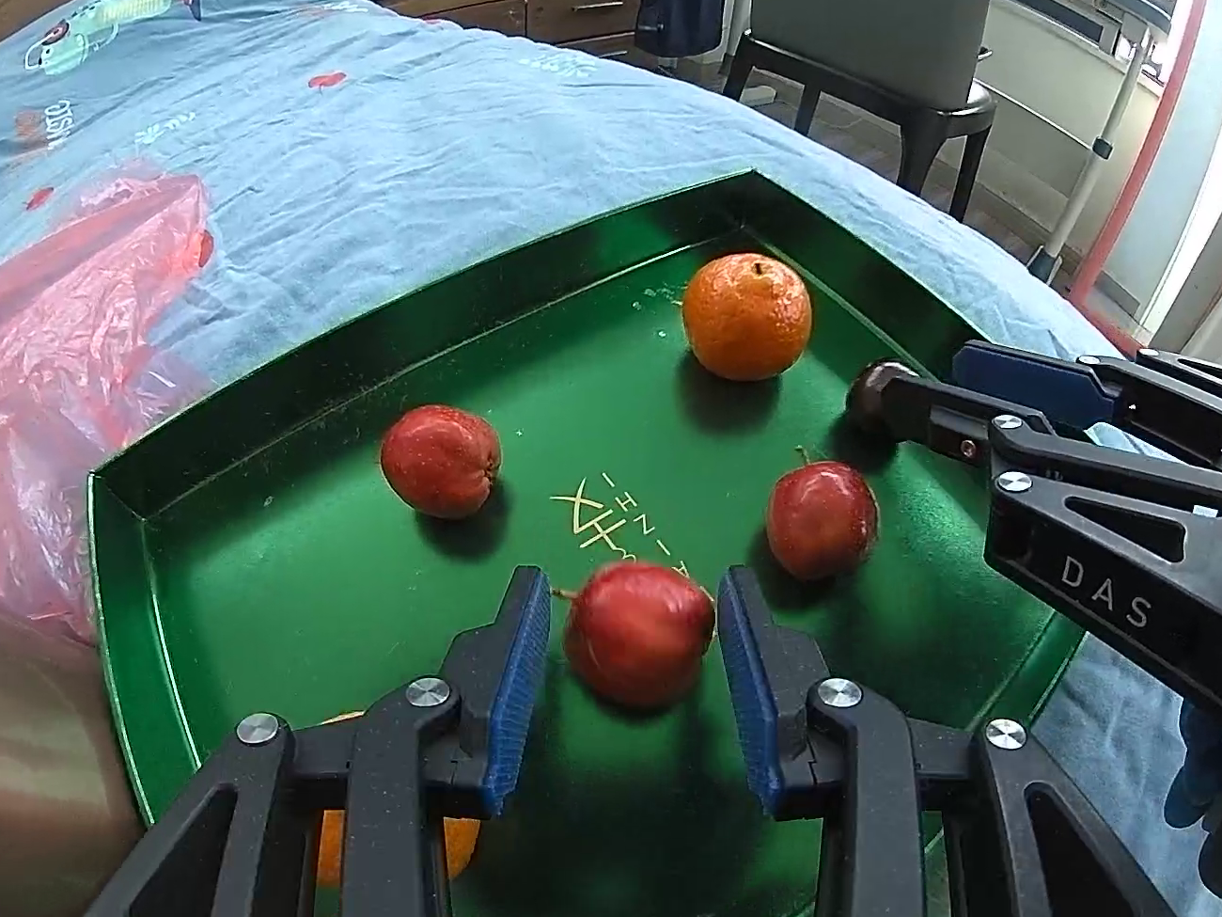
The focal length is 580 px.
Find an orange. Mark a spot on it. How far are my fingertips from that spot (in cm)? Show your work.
Where the fingertips would meet: at (626, 584), depth ≈ 13.1 cm
Orange: at (746, 317), depth ≈ 17.9 cm
Ahead = object depth - fingertip depth = 17.9 - 13.1 = 4.8 cm
Right of the fingertips ≈ 3.8 cm
Down from the fingertips ≈ -7.2 cm
Distance = √(ahead² + right² + down²) = √(4.8² + 3.8² + (-7.2)²) = 9.5 cm
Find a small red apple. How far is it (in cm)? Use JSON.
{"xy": [638, 637], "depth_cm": 11.9}
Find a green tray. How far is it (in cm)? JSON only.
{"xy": [268, 553], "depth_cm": 15.6}
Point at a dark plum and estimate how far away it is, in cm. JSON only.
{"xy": [868, 402], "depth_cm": 18.3}
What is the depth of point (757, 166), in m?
0.297
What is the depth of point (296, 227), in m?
0.253
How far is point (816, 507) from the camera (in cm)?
14.5
